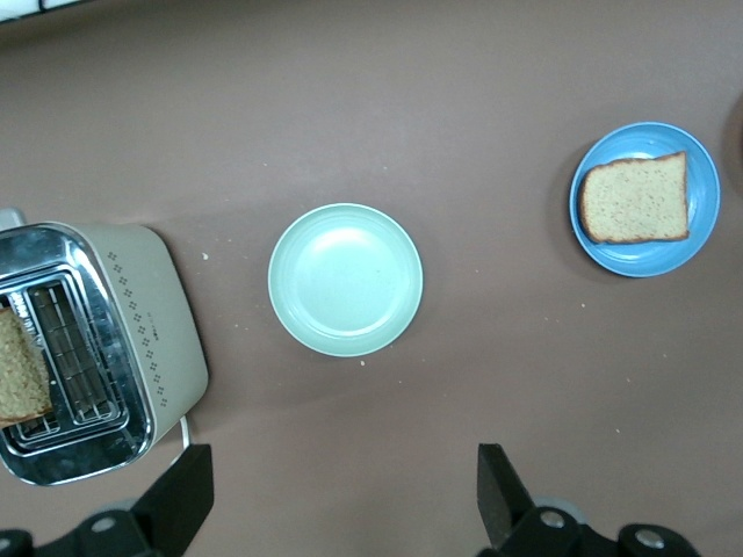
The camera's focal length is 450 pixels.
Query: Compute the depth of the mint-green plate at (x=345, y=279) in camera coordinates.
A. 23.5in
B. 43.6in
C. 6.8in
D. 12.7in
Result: A
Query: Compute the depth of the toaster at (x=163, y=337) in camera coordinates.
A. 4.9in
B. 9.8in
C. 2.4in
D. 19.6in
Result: D
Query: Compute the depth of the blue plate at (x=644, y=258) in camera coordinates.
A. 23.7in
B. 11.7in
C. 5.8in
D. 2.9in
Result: A
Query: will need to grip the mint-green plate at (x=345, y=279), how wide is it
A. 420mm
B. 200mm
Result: B
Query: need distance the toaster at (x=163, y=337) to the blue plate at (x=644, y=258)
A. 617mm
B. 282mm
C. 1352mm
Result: A
